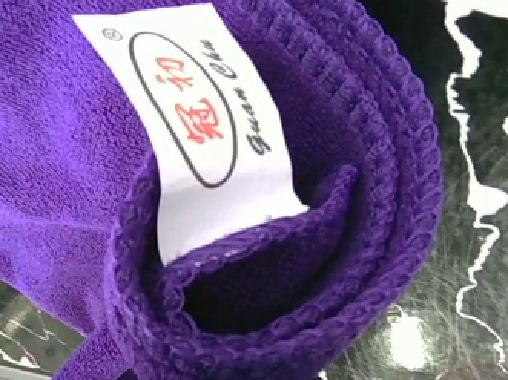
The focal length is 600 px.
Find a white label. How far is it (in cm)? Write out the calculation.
Pixel: (195, 88)
Edges: (155, 10), (236, 230)
Apparent size = sqrt((236 - 155)^2 + (230 - 10)^2) = 234 px
Actual size: about 3.9 cm
Distance = focal length * actual size / apparent size = 600 * 3.9 / 234 = 10.0 cm
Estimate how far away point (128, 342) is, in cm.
8.9
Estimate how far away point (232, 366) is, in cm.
8.3
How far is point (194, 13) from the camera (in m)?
0.098
